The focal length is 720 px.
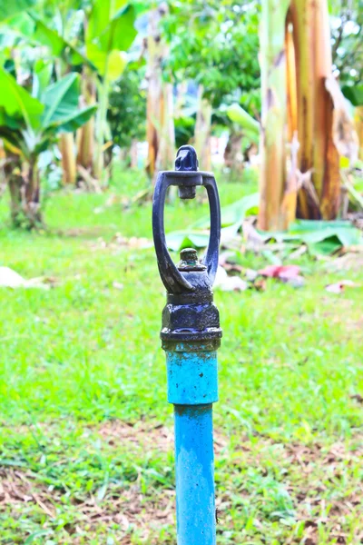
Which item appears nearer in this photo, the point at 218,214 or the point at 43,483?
the point at 218,214

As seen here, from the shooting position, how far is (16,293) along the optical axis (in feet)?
13.8

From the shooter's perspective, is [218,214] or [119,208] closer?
[218,214]

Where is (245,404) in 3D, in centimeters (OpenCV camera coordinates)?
(23, 47, 255)

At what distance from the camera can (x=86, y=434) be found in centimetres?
234

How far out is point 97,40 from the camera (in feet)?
32.5

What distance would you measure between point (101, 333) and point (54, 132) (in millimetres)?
4272

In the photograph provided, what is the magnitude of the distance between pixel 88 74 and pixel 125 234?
18.6ft

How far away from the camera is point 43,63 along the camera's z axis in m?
10.5

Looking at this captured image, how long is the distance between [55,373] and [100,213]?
20.2ft

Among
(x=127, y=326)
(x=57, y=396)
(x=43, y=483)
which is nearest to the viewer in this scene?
(x=43, y=483)

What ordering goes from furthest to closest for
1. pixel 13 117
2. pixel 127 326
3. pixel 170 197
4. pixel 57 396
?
1. pixel 170 197
2. pixel 13 117
3. pixel 127 326
4. pixel 57 396

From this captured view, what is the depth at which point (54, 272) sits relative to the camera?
5004 millimetres

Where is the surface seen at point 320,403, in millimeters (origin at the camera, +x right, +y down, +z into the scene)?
(494, 465, 2547)

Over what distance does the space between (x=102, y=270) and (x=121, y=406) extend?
2497mm

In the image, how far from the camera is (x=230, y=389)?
272 cm

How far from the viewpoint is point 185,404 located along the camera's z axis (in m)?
1.18

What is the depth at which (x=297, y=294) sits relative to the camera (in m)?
4.18

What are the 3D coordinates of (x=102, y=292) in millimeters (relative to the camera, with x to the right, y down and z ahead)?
(-470, 121, 4254)

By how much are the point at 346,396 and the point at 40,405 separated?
1102mm

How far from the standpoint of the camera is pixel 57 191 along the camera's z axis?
10945 mm

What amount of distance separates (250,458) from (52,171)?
11033mm

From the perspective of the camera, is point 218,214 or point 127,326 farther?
point 127,326
